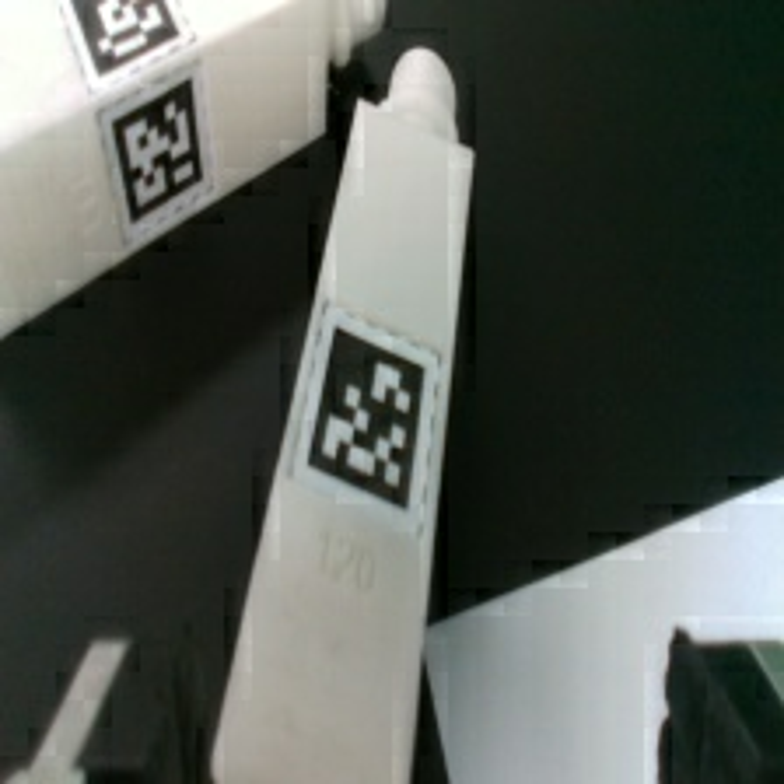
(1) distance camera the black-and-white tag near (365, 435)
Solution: 0.108 metres.
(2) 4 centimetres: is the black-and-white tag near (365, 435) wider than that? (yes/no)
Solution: No.
